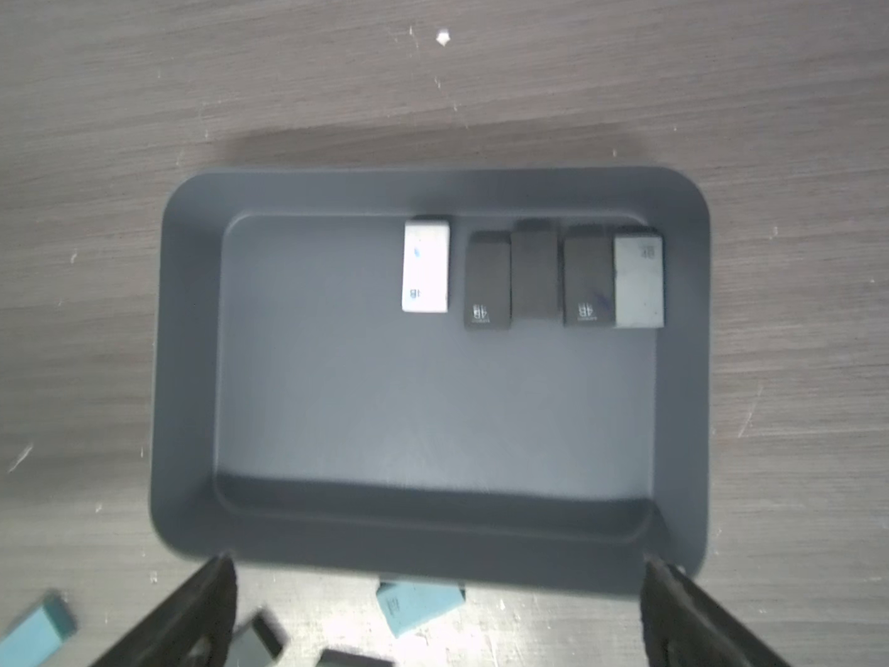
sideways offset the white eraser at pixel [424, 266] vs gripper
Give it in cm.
1.4 centimetres left.
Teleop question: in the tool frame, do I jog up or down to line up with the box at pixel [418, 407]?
Down.
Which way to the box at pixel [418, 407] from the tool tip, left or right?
Left.
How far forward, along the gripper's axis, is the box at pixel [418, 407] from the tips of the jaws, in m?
Around 0.137 metres.
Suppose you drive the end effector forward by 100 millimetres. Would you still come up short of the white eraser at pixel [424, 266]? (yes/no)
Yes.
